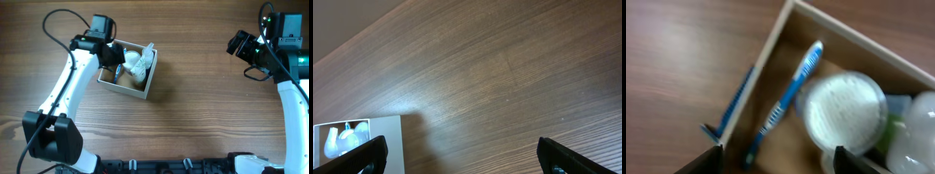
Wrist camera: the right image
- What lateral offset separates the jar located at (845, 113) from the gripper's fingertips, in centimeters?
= right: 5.9
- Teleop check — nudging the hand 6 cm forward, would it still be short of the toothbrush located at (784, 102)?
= Yes.
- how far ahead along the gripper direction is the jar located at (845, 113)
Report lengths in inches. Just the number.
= 2.2
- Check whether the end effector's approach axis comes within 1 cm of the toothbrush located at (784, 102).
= No.
